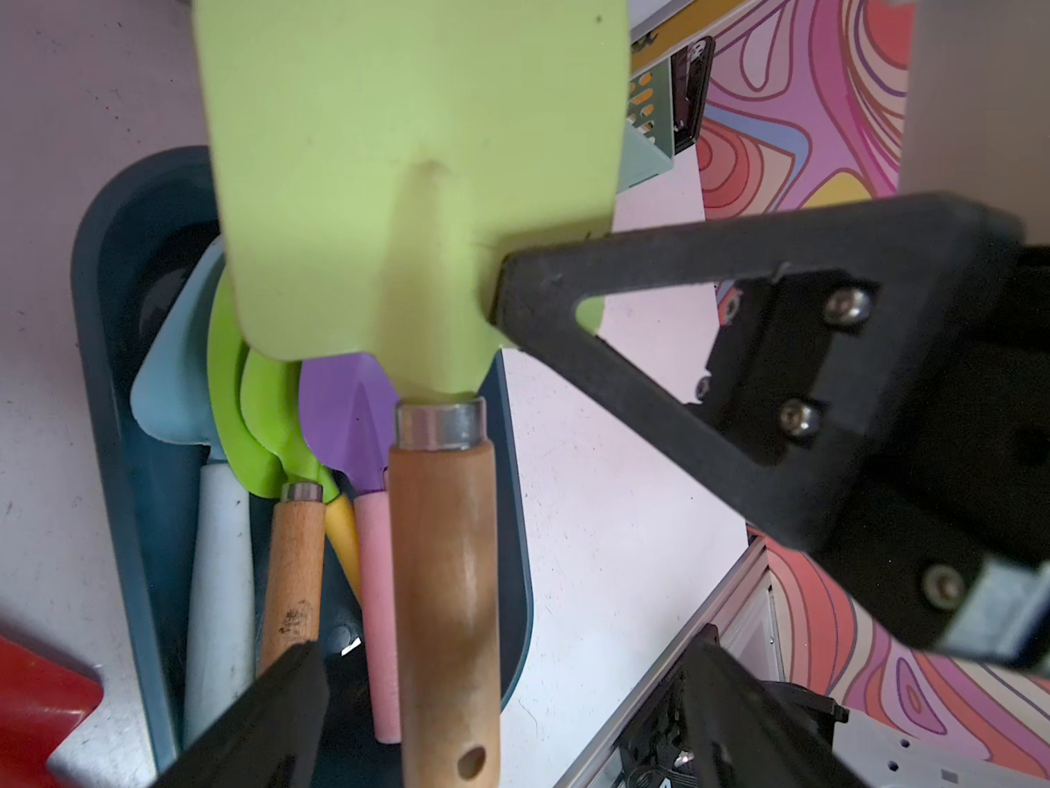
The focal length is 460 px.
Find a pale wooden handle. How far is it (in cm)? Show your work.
Location: (440, 497)
Opposite edges: (397, 635), (498, 632)
Size in the image = √((498 - 397)² + (635 - 632)²) = 101 px
True size ≈ 2.1 cm
Distance from the camera = focal length · true size / size in the image = 460 · 2.1 / 101 = 9.6 cm
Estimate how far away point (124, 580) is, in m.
0.141
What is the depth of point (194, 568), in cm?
19.1
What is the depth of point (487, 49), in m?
0.083
